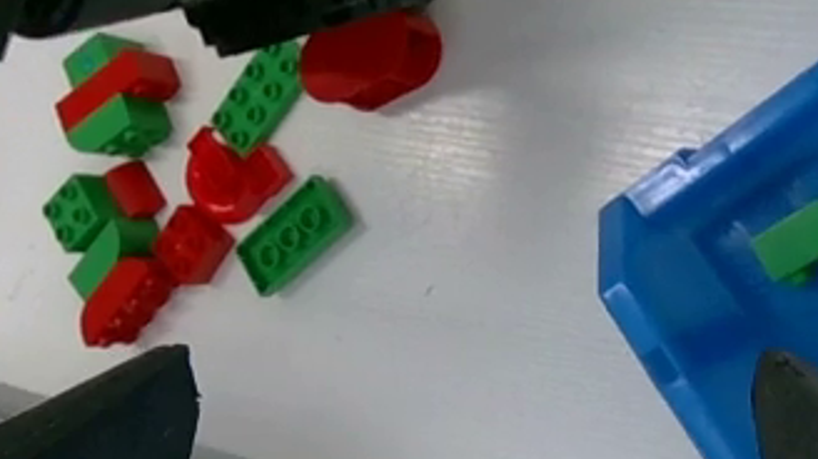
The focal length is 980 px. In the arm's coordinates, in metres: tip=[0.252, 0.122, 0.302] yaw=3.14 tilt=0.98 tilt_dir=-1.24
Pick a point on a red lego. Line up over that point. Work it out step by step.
Red lego: pixel (367, 63)
Where the gripper would land: (799, 310)
Error right in the picture ~ -0.182 m
Error up in the picture ~ 0.111 m
Picture right, in the arm's axes = (cos(yaw), sin(yaw)) = (cos(3.14), sin(3.14)) = (-1.000, 0.002)
Picture up, in the arm's axes = (-sin(yaw), cos(yaw)) = (-0.002, -1.000)
Move = error right * picture right + error up * picture up = -0.182 * (-1.000, 0.002) + 0.111 * (-0.002, -1.000) = (0.182, -0.111) m
New position = tip + move = (0.252, 0.122) + (0.182, -0.111) = (0.434, 0.011) m
Distance to move = sqrt(0.182**2 + (-0.111)**2) = 0.213 m
Already lined up (within 0.02 m)? 0.213 >= 0.02, so no
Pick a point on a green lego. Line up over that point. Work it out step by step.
Green lego: pixel (312, 220)
Where the gripper would land: (799, 310)
Error right in the picture ~ -0.238 m
Error up in the picture ~ 0.042 m
Picture right, in the arm's axes = (cos(yaw), sin(yaw)) = (cos(3.14), sin(3.14)) = (-1.000, 0.002)
Picture up, in the arm's axes = (-sin(yaw), cos(yaw)) = (-0.002, -1.000)
Move = error right * picture right + error up * picture up = -0.238 * (-1.000, 0.002) + 0.042 * (-0.002, -1.000) = (0.238, -0.042) m
New position = tip + move = (0.252, 0.122) + (0.238, -0.042) = (0.490, 0.080) m
Distance to move = sqrt(0.238**2 + (-0.042)**2) = 0.242 m
Already lined up (within 0.02 m)? 0.242 >= 0.02, so no
